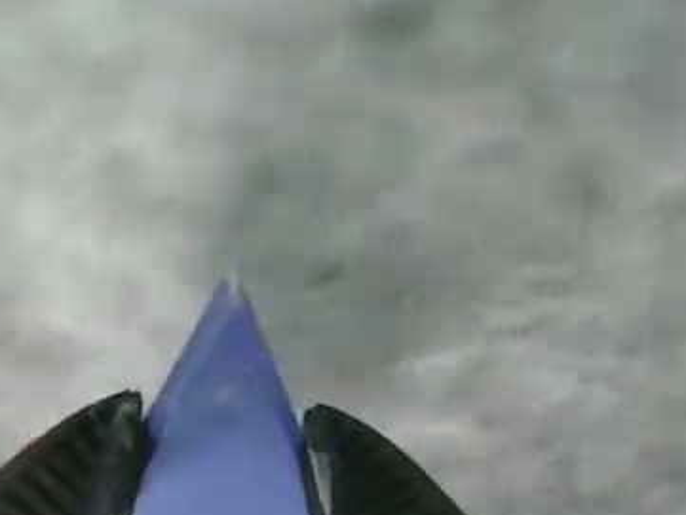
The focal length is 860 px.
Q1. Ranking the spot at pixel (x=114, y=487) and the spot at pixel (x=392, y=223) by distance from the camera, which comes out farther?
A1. The spot at pixel (x=392, y=223).

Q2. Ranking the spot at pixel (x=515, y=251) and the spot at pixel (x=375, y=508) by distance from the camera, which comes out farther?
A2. The spot at pixel (x=515, y=251).

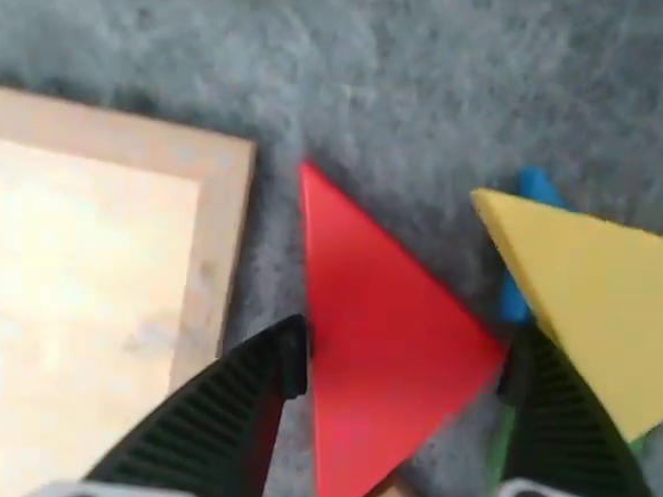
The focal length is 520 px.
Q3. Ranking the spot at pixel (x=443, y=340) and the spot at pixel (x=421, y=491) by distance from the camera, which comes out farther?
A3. The spot at pixel (x=421, y=491).

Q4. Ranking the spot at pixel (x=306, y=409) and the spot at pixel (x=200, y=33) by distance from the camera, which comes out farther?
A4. The spot at pixel (x=306, y=409).

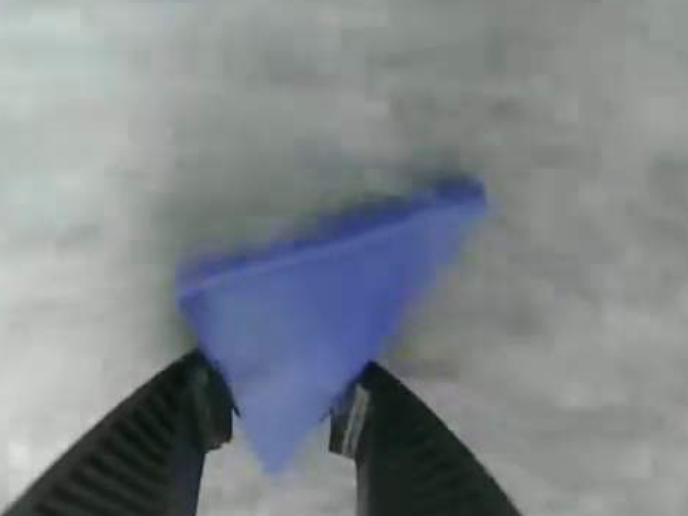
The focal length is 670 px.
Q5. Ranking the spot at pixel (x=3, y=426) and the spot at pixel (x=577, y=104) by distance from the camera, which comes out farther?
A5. The spot at pixel (x=3, y=426).

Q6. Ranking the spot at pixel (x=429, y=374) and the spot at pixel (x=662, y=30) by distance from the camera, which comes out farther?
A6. The spot at pixel (x=429, y=374).

